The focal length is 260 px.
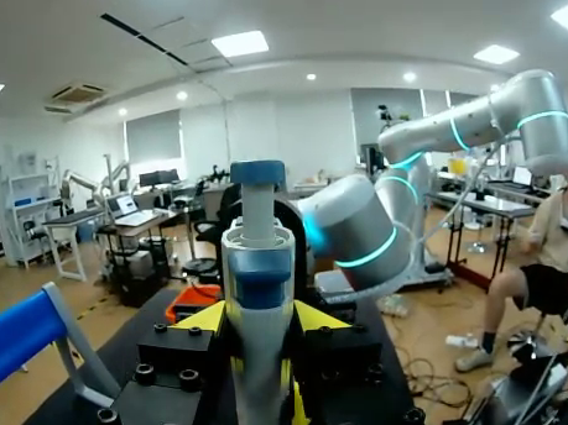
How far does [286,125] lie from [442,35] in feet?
11.493

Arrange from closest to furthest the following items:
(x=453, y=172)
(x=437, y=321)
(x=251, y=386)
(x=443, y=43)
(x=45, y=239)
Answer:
(x=251, y=386)
(x=437, y=321)
(x=443, y=43)
(x=45, y=239)
(x=453, y=172)

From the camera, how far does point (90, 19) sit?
1305mm

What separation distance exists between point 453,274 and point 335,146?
12.376 ft

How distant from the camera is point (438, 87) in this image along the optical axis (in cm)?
440.2

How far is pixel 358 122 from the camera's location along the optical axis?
200.01 inches

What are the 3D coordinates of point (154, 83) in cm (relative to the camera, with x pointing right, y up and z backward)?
(-205.8, 210.1, -349.3)

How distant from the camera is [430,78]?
3878mm

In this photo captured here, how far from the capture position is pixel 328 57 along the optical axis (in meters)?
3.283

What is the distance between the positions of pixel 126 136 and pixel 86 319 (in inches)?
198.92

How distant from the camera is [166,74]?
10.757 ft

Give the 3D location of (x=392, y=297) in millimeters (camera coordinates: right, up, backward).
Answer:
(867, -665, -1874)

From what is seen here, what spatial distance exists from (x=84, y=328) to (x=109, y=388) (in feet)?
6.461

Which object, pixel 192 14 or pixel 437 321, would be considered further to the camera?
pixel 192 14

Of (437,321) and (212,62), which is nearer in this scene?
(437,321)

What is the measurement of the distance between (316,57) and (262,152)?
239.5 centimetres

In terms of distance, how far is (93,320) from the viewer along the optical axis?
1668 millimetres

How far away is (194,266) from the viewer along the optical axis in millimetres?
2054

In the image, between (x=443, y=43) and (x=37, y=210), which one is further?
(x=37, y=210)

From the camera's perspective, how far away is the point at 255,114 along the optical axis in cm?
510.7

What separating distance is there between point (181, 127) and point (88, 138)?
7.131 feet

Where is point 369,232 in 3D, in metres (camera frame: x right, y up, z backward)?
(0.108, -0.026, -0.320)

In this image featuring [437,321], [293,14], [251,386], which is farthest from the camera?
[293,14]
